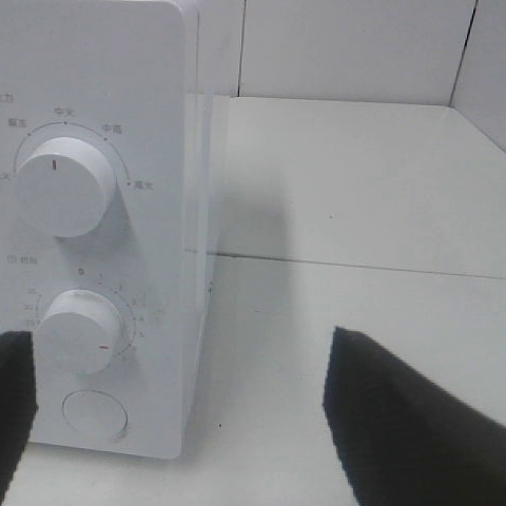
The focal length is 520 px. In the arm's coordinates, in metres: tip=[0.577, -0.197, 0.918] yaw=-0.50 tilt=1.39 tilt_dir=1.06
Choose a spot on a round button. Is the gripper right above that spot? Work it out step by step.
Round button: at (65, 181)
Where the gripper would land: below the image
Gap right in the image ≈ -0.042 m
Gap up in the image ≈ 0.097 m
Image right, in the arm's axes = (cos(yaw), sin(yaw)) = (cos(-0.50), sin(-0.50)) = (0.878, -0.479)
Image up, in the arm's axes = (-sin(yaw), cos(yaw)) = (0.479, 0.878)
Move = gap right × image right + gap up × image up = -0.042 × (0.878, -0.479) + 0.097 × (0.479, 0.878) = (0.010, 0.105) m
Target = tip + move = (0.577, -0.197) + (0.010, 0.105) = (0.587, -0.092) m
Length of the move = √(0.010² + 0.105²) = 0.105 m
Lined up (within 0.02 m)? 0.105 ≥ 0.02, so no
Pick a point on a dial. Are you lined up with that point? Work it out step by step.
Dial: at (79, 331)
Where the gripper would land: below the image
Gap right in the image ≈ -0.040 m
Gap up in the image ≈ 0.093 m
Image right, in the arm's axes = (cos(yaw), sin(yaw)) = (cos(-0.50), sin(-0.50)) = (0.878, -0.479)
Image up, in the arm's axes = (-sin(yaw), cos(yaw)) = (0.479, 0.878)
Move = gap right × image right + gap up × image up = -0.040 × (0.878, -0.479) + 0.093 × (0.479, 0.878) = (0.009, 0.101) m
Target = tip + move = (0.577, -0.197) + (0.009, 0.101) = (0.586, -0.096) m
Length of the move = √(0.009² + 0.101²) = 0.101 m
Lined up (within 0.02 m)? 0.101 ≥ 0.02, so no
